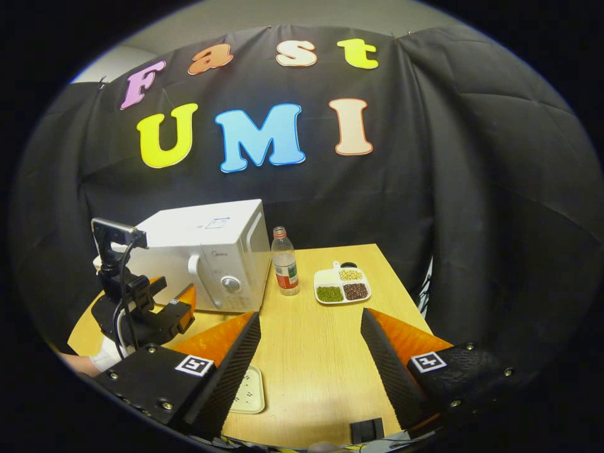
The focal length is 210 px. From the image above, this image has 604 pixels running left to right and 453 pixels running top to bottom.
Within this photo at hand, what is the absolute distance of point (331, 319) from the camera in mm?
434

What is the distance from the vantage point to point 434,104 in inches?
21.89

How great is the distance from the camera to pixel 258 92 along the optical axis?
0.642 m

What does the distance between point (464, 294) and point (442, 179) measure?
534 millimetres

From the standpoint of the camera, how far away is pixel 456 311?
0.592 metres

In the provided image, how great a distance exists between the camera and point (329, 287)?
1.768ft

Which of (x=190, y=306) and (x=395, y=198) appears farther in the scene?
(x=395, y=198)

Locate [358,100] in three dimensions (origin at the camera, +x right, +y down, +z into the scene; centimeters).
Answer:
(23.4, -60.6, 66.8)

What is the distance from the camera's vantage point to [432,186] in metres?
0.728

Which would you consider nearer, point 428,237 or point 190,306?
point 190,306

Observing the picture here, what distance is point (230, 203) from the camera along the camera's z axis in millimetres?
639

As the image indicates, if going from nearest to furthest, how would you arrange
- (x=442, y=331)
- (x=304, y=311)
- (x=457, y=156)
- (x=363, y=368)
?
1. (x=363, y=368)
2. (x=304, y=311)
3. (x=457, y=156)
4. (x=442, y=331)

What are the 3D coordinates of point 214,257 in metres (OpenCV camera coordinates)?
(-0.178, 0.069, 0.376)

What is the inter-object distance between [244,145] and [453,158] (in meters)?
0.825

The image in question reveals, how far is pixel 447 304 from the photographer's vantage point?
0.640 metres

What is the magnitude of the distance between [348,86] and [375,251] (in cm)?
79.9

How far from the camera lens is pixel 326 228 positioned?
0.846 metres

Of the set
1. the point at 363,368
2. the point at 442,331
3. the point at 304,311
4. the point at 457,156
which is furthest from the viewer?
the point at 442,331

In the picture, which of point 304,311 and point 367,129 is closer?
point 304,311

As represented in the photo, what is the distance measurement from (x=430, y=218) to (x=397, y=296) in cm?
54.4

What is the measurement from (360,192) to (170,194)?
32.84 inches

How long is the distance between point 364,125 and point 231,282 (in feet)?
2.602

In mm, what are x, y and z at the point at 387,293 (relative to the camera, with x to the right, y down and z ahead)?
(234, 208, 491)
